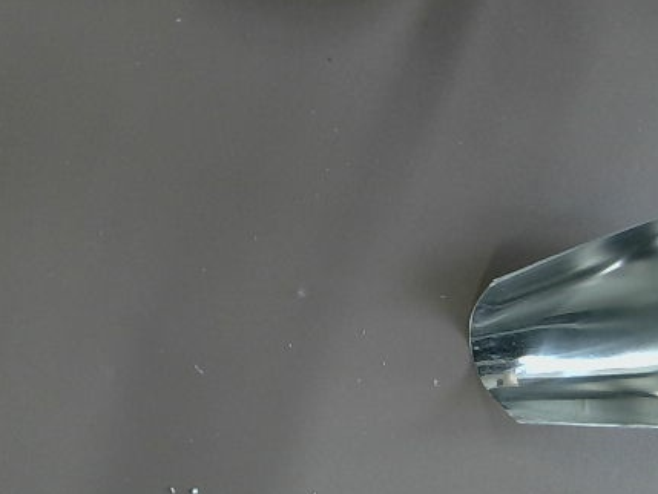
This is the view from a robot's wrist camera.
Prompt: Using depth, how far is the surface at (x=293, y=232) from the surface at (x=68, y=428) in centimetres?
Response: about 14.8 centimeters

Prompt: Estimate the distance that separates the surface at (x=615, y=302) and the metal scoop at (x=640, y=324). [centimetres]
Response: about 1.5 centimeters

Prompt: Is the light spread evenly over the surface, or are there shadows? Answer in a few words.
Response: Uneven, with soft shadows

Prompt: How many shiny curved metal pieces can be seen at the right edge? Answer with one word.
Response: One

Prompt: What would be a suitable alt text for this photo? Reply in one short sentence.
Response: A shiny, curved metal piece reaches in from the right over a plain grey-brown surface dotted with tiny specks.

